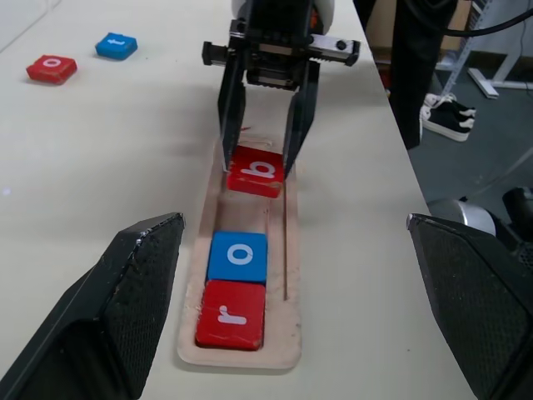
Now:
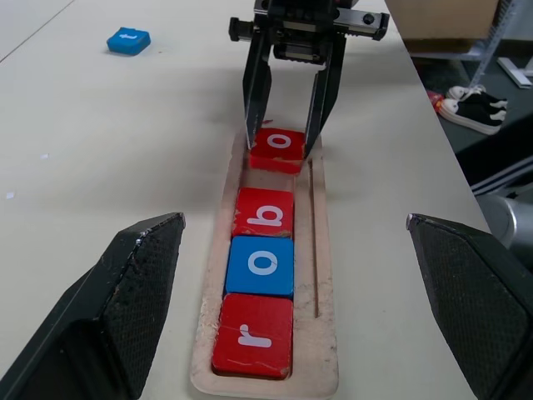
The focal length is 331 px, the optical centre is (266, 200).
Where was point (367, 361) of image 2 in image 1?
[326, 336]
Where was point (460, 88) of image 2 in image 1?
[433, 96]
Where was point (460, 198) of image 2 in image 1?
[412, 201]
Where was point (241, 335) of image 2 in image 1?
[220, 314]
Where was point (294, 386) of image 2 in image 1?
[264, 356]
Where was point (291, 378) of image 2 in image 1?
[262, 349]
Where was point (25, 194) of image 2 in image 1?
[22, 191]
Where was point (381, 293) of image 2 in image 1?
[340, 281]
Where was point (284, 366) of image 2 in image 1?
[256, 339]
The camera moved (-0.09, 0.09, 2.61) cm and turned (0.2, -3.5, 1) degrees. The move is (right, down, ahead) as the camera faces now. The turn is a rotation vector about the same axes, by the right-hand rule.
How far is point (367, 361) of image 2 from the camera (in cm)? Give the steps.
In image 1: (326, 336)
Lens distortion: small
With the camera's turn undone = (326, 336) rotated by (-0.2, 3.5, -1) degrees = (350, 338)
Shift in y = 338 − 361 = -23 px
Pixels from centre = 338 − 200 = 138 px
Depth = (focal length × move down − pixels from centre × move ahead) ÷ shift = (331 × 0.09 − 138 × 2.61) ÷ (-23) = (29.79 − 360.18) ÷ (-23) = -330.39 ÷ (-23) = 14.4 cm
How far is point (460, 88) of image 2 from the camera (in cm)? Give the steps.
In image 1: (433, 96)
Lens distortion: small
With the camera's turn undone = (433, 96) rotated by (-0.2, 3.5, -1) degrees = (457, 91)
Shift in x = 457 − 460 = -3 px, too small to triangulate
Estimated depth ≈ 142.7 cm
